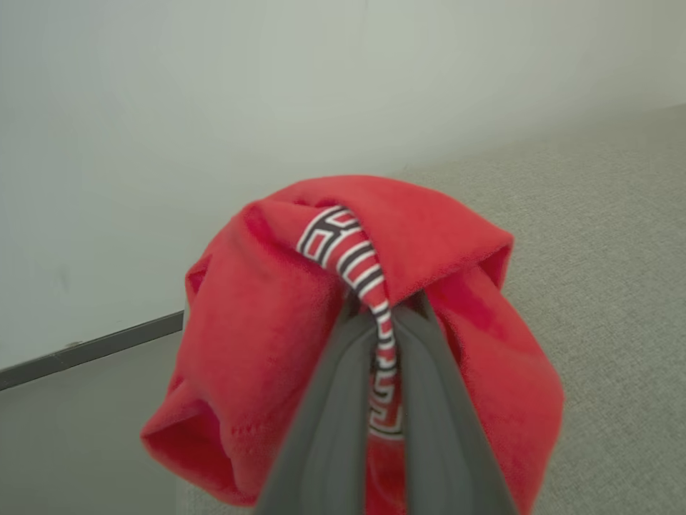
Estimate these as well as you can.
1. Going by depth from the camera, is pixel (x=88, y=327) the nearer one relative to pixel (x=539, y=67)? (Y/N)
N
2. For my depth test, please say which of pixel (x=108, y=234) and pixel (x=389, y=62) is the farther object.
pixel (x=108, y=234)
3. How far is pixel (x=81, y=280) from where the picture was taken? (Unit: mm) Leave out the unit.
623
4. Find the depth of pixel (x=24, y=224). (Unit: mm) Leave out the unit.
526
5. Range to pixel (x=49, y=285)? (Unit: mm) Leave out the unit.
614
